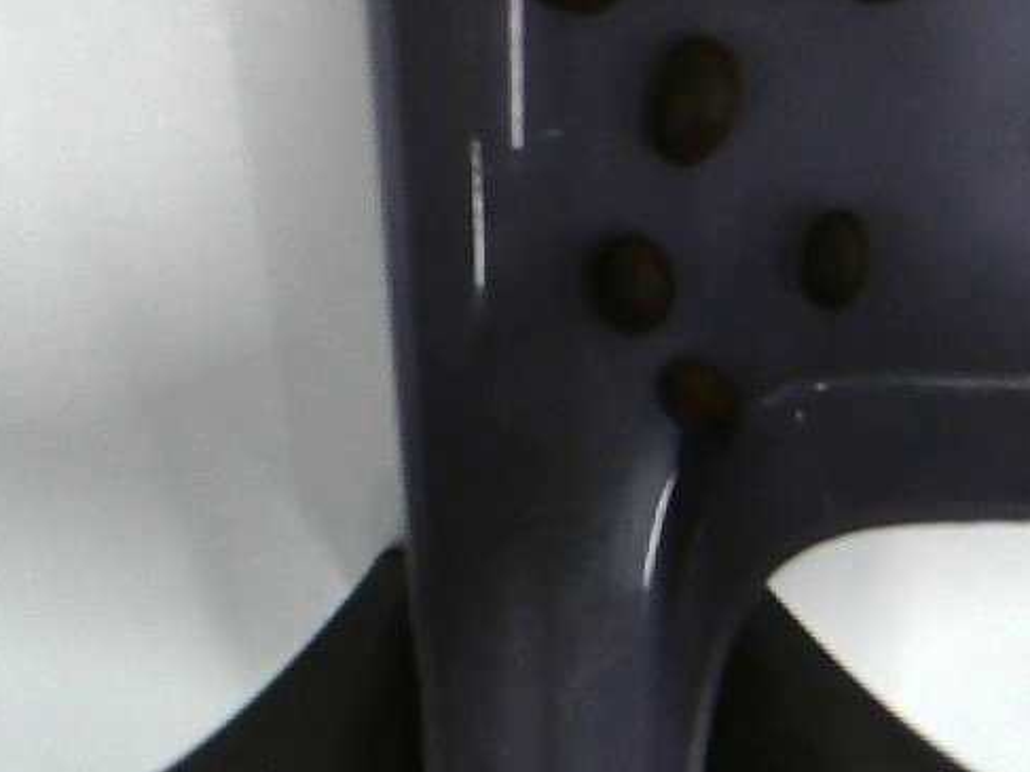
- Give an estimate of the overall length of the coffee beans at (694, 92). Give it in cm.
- I'd guess 1 cm.
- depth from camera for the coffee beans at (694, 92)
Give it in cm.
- Close to 10 cm.
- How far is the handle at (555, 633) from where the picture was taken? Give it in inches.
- I'd estimate 5 in.
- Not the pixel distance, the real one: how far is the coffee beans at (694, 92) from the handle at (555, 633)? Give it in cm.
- Approximately 7 cm.
